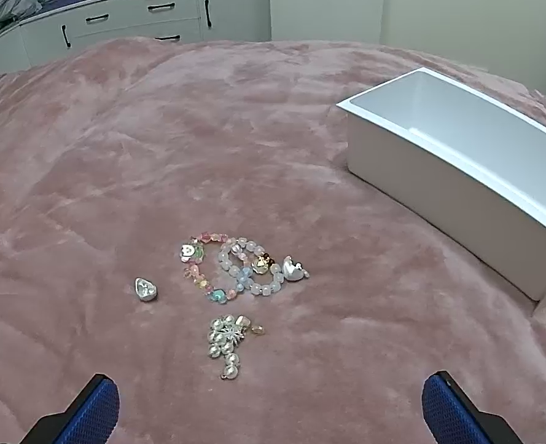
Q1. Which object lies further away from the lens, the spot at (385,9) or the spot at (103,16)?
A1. The spot at (103,16)

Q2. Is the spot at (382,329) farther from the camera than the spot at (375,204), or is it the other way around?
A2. The spot at (375,204)

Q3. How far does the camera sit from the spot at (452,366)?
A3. 11.0 inches

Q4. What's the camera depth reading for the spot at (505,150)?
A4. 16.6 inches

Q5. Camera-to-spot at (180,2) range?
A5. 57.8 inches

